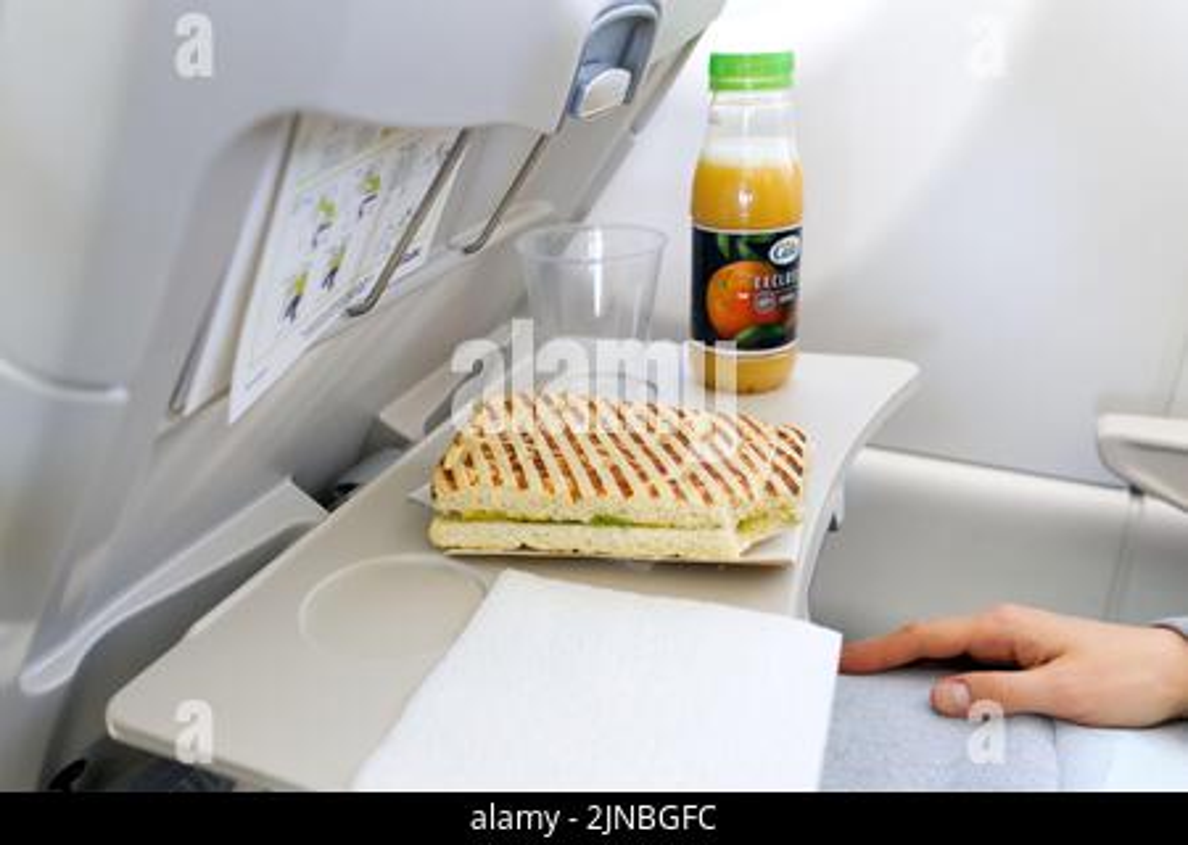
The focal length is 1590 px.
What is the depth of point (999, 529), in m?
0.998
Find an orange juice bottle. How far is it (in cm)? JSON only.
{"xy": [748, 225], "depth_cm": 78.0}
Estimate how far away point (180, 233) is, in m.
0.504
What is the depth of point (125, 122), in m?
0.483
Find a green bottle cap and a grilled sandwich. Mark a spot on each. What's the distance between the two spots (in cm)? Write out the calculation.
Green bottle cap: pixel (753, 69), depth ≈ 75.5 cm
Grilled sandwich: pixel (613, 479), depth ≈ 68.7 cm
Gap in the image plane ≈ 20.3 cm
Depth gap = 75.5 - 68.7 = 6.8 cm
Straight-line distance = √(gap in the image plane² + depth gap²) = √(20.3² + 6.8²) = 21.4 cm
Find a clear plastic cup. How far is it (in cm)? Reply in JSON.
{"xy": [592, 281], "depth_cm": 82.3}
